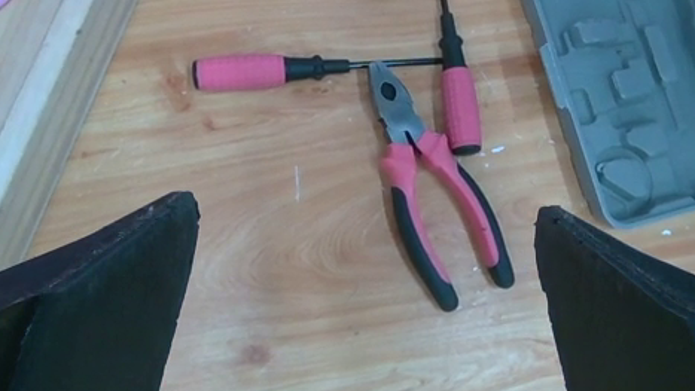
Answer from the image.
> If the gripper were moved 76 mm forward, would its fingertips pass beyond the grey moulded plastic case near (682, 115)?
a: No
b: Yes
a
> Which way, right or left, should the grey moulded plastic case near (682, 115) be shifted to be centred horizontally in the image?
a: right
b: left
b
